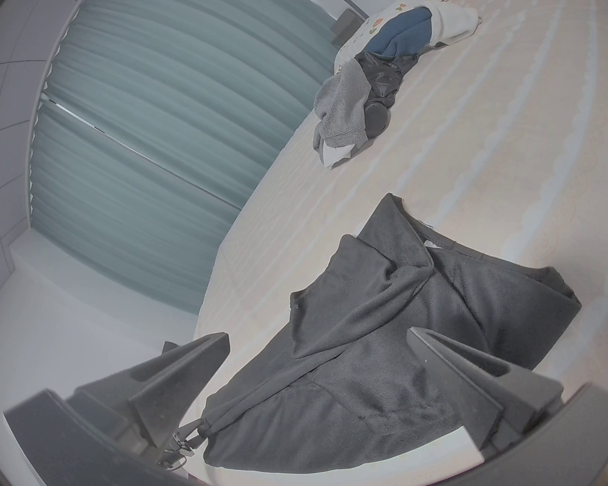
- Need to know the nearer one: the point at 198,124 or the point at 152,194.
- the point at 198,124
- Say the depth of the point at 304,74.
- 1153 mm
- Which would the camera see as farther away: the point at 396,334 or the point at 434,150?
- the point at 434,150
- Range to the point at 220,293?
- 768 mm
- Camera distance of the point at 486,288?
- 98 mm
